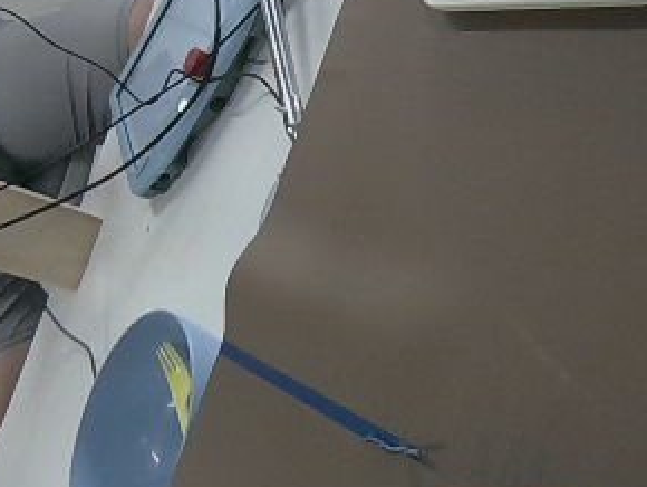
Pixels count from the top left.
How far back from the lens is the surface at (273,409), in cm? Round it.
64 cm
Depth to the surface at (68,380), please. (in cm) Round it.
121 cm
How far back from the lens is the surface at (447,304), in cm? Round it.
53 cm
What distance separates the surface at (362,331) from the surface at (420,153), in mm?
107 mm
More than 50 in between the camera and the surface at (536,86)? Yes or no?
No
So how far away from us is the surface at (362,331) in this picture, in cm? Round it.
59 cm
